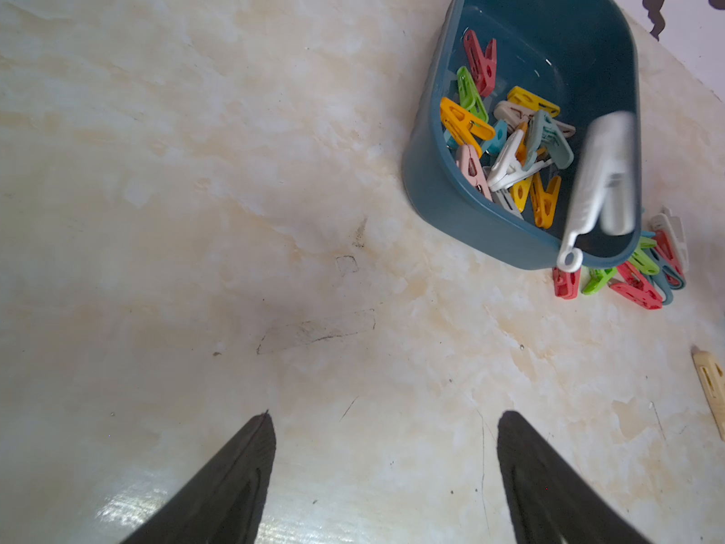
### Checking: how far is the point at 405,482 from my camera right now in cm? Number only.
17.7

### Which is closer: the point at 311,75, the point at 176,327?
point at 176,327

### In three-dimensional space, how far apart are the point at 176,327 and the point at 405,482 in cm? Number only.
14.8

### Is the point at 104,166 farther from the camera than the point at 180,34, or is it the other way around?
point at 180,34

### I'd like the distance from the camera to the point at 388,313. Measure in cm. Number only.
19.3

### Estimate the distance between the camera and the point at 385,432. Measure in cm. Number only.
17.9

